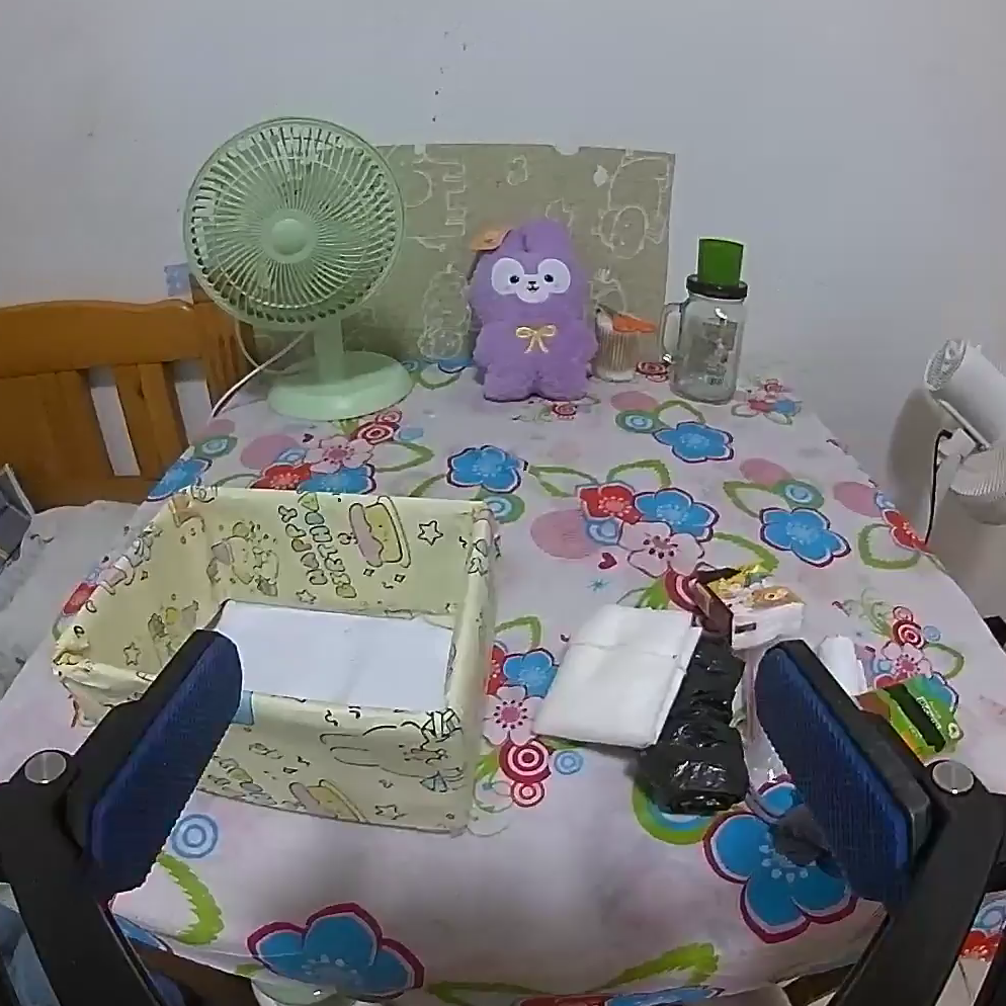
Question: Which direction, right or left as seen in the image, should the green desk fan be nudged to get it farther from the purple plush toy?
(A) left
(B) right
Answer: A

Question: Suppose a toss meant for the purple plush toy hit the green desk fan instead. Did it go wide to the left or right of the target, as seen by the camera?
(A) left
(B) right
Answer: A

